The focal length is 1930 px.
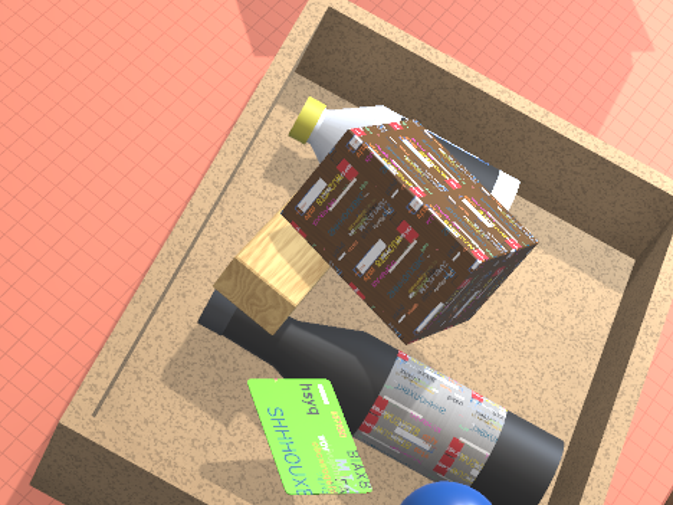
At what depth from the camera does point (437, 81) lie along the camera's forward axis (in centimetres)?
130.9

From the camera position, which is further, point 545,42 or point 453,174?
point 545,42

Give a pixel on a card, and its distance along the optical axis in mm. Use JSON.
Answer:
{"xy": [308, 436], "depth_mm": 1116}

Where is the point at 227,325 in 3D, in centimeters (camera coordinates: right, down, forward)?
(-6.6, 4.4, 116.7)

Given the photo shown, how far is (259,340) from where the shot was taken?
116.6cm

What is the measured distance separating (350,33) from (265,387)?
29.1cm

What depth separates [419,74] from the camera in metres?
1.31

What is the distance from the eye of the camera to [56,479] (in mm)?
1090

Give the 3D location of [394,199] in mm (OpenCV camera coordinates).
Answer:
(34, -31, 1140)

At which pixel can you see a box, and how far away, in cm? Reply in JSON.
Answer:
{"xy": [407, 228], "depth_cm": 113.8}

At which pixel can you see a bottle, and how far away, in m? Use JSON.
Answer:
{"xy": [407, 409], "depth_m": 1.155}

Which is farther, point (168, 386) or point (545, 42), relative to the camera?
point (545, 42)

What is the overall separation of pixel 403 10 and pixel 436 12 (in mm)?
27

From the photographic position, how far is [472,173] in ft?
4.15

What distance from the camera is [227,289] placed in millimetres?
1158

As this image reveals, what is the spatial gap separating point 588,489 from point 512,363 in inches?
5.81

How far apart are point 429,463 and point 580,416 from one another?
14.5cm

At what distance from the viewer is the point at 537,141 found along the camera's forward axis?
131.6cm

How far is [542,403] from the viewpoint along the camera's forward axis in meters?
1.26
